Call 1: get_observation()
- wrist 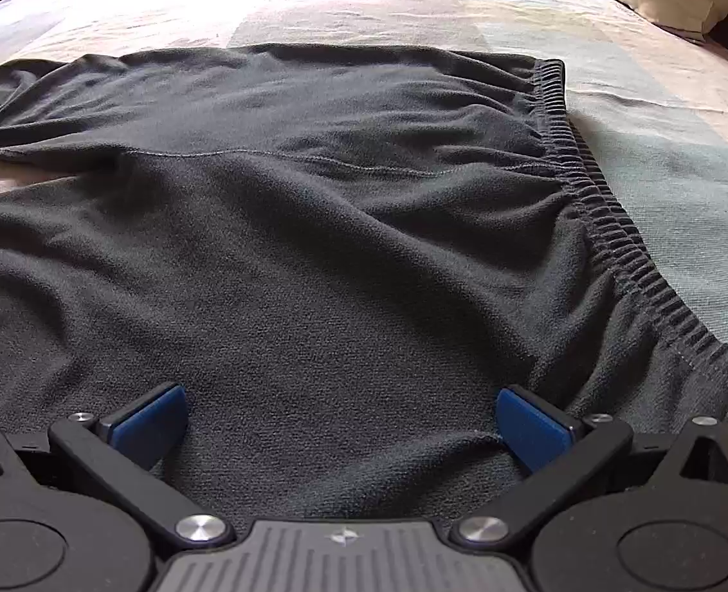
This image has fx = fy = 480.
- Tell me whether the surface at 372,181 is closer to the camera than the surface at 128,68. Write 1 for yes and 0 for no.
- 1
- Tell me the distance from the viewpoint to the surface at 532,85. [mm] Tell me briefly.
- Depth: 279 millimeters.
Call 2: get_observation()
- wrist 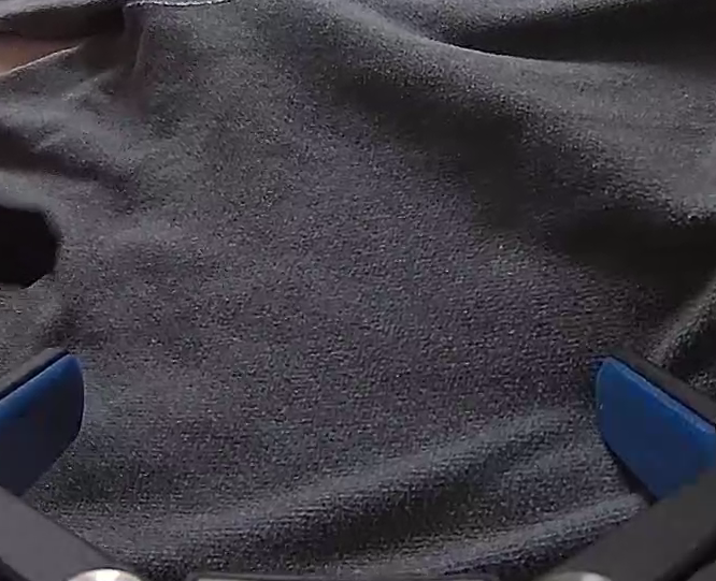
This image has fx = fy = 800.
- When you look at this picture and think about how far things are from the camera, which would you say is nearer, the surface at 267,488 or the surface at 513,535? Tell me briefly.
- The surface at 513,535 is closer to the camera.
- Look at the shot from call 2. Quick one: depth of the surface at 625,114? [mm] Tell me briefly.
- Roughly 177 millimeters from the viewpoint.
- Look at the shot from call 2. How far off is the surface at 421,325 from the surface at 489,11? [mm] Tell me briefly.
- Straight line: 98 millimeters.
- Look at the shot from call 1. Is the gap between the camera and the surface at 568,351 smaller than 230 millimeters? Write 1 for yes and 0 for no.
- 1
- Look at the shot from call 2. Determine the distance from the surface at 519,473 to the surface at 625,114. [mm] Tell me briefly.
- About 87 millimeters.
